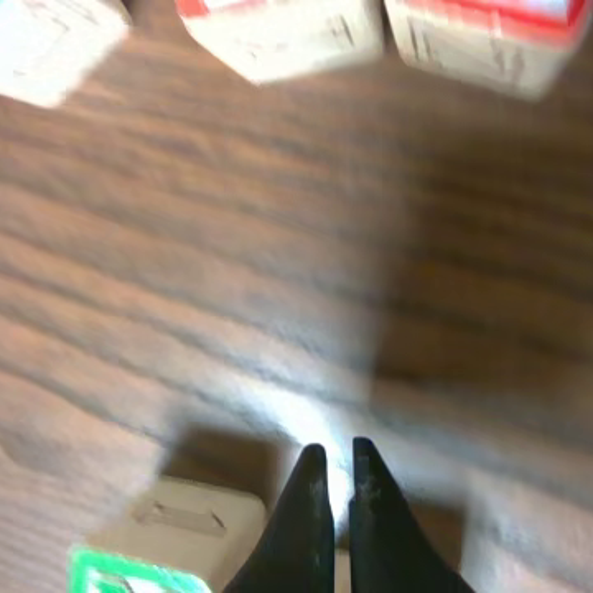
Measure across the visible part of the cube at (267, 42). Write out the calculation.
Physical size ~ 3.5 cm
Endpoints: (198, 42), (382, 42)
Apparent size = 382 - 198 = 184 px
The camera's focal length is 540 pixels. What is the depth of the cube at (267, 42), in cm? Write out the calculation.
Distance = focal length * physical size / apparent size = 540 * 3.5 / 184 = 10.3 cm
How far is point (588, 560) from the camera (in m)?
0.110
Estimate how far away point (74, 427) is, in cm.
13.5
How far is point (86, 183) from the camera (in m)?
0.127
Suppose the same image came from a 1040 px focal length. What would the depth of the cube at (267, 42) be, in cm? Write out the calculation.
Distance = focal length * physical size / apparent size = 1040 * 3.5 / 184 = 19.8 cm
